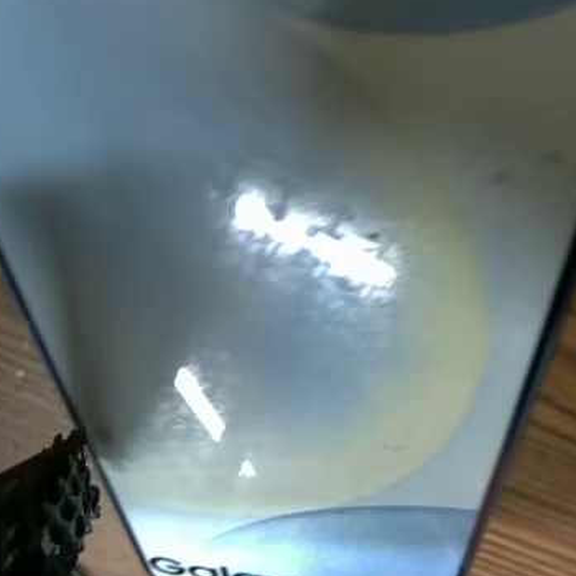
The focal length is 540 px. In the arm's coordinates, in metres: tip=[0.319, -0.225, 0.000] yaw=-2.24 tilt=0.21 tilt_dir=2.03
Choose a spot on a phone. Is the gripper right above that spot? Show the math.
Phone: pixel (283, 173)
Going straight down, the gripper lands at: (339, 477)
Gap right in the image ≈ -0.007 m
Gap up in the image ≈ 0.058 m
Image right, in the arm's axes = (cos(yaw), sin(yaw)) = (cos(-2.24), sin(-2.24)) = (-0.620, -0.784)
Image up, in the arm's axes = (-sin(yaw), cos(yaw)) = (0.784, -0.620)
Move = gap right · image right + gap up · image up = -0.007 · (-0.620, -0.784) + 0.058 · (0.784, -0.620) = (0.050, -0.030) m
Goal = tip + move = (0.319, -0.225) + (0.050, -0.030) = (0.369, -0.255) m
Distance to move = √(0.050² + (-0.030)²) = 0.058 m
Lined up (within 0.02 m)? 0.058 ≥ 0.02, so no
